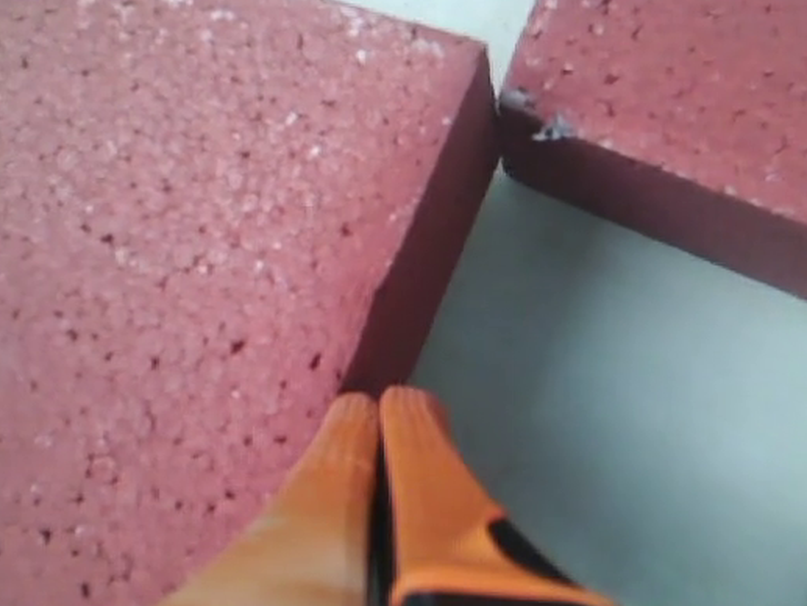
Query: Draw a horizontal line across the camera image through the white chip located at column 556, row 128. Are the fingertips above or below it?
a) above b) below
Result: b
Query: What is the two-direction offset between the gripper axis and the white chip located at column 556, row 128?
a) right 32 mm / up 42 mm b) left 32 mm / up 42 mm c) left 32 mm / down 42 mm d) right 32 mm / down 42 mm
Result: a
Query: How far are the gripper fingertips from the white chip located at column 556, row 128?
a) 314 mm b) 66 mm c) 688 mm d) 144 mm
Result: b
